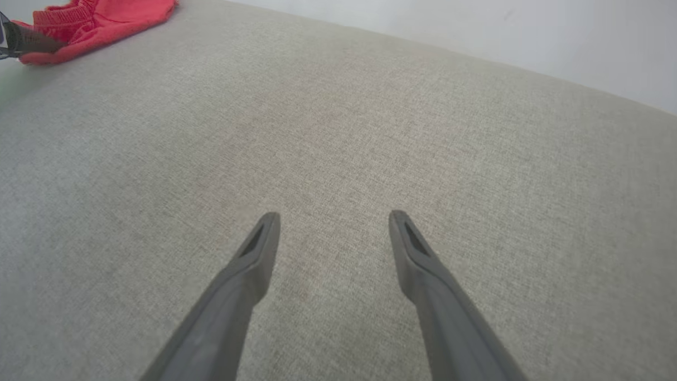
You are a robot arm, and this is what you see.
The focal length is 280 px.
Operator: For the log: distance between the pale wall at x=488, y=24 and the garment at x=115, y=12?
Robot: 0.492 meters
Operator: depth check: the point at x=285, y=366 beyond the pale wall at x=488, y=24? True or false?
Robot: false
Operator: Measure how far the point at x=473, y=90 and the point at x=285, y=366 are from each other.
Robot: 0.234 meters
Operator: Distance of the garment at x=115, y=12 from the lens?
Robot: 0.345 meters
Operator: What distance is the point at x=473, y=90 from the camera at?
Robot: 0.225 meters
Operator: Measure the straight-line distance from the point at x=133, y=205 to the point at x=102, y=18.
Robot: 0.311 meters
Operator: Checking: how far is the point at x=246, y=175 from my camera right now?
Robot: 0.173 meters
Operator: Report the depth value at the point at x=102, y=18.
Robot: 0.332 meters
